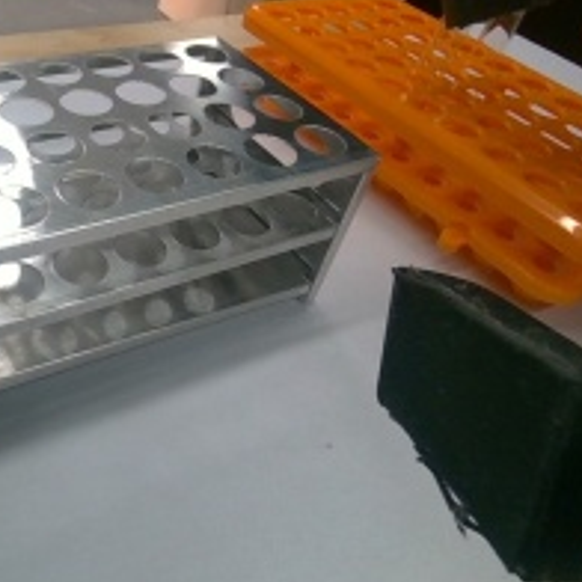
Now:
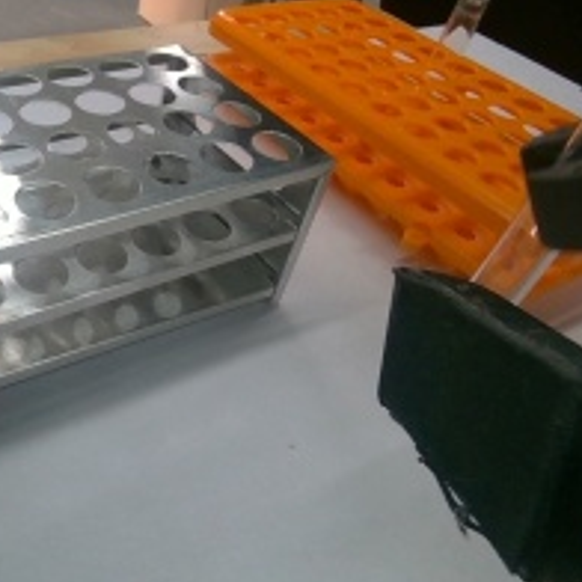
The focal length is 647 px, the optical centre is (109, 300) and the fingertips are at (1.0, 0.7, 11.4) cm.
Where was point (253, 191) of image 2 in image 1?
[293, 186]
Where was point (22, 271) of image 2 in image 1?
[60, 263]
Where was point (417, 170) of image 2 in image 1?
[456, 168]
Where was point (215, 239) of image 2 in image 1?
[252, 233]
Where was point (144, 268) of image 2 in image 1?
[180, 262]
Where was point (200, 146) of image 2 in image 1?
[243, 139]
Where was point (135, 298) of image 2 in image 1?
[169, 292]
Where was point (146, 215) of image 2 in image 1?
[183, 209]
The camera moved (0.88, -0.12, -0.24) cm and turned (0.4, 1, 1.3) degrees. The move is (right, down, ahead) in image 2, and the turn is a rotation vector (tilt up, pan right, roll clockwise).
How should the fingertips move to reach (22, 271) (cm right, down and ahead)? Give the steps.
Same point in image 1: (60, 263)
Lens distortion: small
Corrected for the turn = (60, 263) rotated by (-0.4, -1, -1.3) degrees = (48, 269)
Parallax in x = 48 - 22 = 26 px
Pixels from centre = 48 - 109 = -61 px
Depth = (focal length × move right - pixels from centre × move ahead) / parallax = (647 × 0.88 - (-61) × (-0.24)) / 26 = (569.36 - 14.64) / 26 = 554.72 / 26 = 21.3 cm
Right of the camera = (x - centre x) × depth / focal length = (22 - 109) × 21.3 / 647 = -2.9 cm
Down from the camera = (y - centre y) × depth / focal length = (271 - 300) × 21.3 / 647 = -1.0 cm
Offset = (right, down, depth) - fingertips = (-2.9, -1.0, 21.3) - (1.0, 0.7, 11.4) = (-3.9, -1.7, 9.9) cm
Between the fingers? no
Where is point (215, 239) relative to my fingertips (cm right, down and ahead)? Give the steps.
Same point in image 1: (252, 233)
Lens distortion: small
Corrected for the turn = (252, 233) rotated by (-0.4, -1, -1.3) degrees = (239, 235)
Parallax in x = 239 - 215 = 24 px
Pixels from centre = 239 - 109 = 130 px
Depth = (focal length × move right - pixels from centre × move ahead) / parallax = (647 × 0.88 - 130 × (-0.24)) / 24 = (569.36 - (-31.2)) / 24 = 600.56 / 24 = 25.0 cm
Right of the camera = (x - centre x) × depth / focal length = (215 - 109) × 25.0 / 647 = 4.1 cm
Down from the camera = (y - centre y) × depth / focal length = (239 - 300) × 25.0 / 647 = -2.4 cm
Offset = (right, down, depth) - fingertips = (4.1, -2.4, 25.0) - (1.0, 0.7, 11.4) = (3.1, -3.1, 13.6) cm
Between the fingers? no
